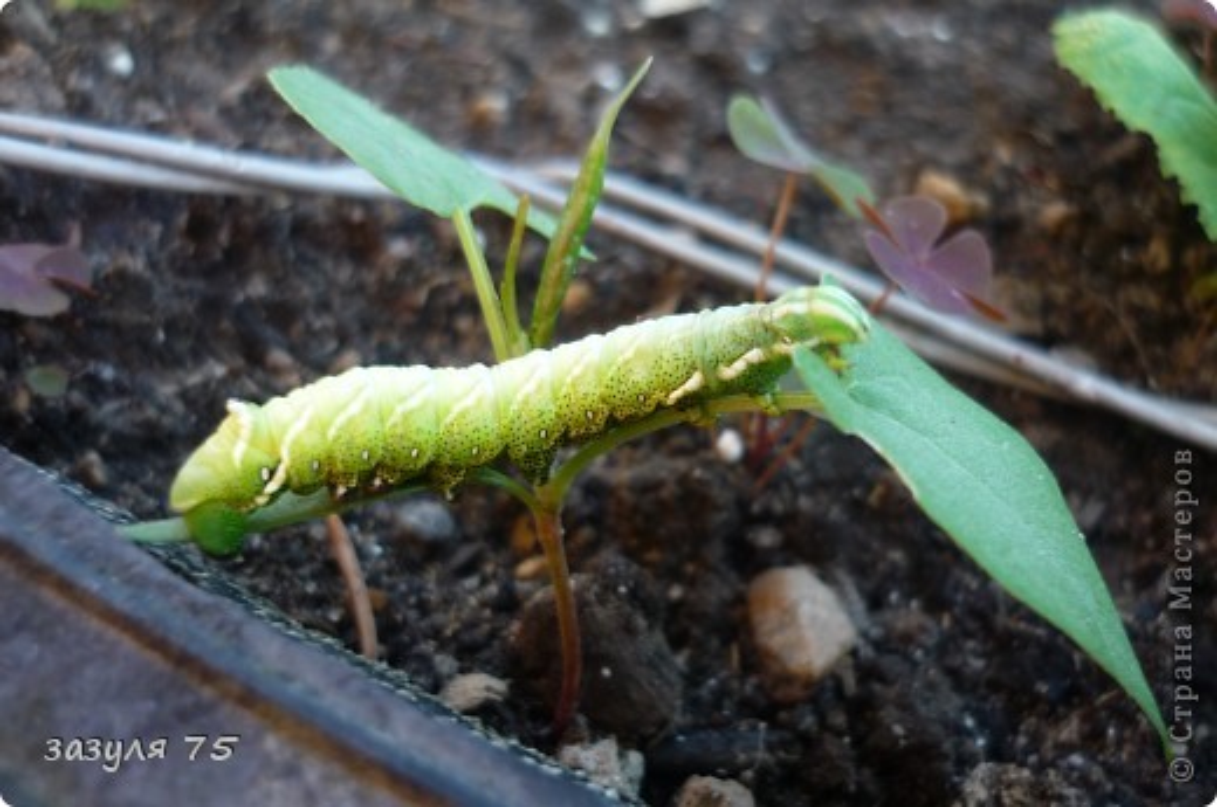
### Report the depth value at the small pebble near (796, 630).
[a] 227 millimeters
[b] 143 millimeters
a

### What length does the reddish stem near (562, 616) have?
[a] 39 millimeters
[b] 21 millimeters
b

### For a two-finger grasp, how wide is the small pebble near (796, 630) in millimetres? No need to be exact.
11 millimeters

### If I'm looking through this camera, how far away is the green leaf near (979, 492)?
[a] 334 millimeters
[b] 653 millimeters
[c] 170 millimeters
c

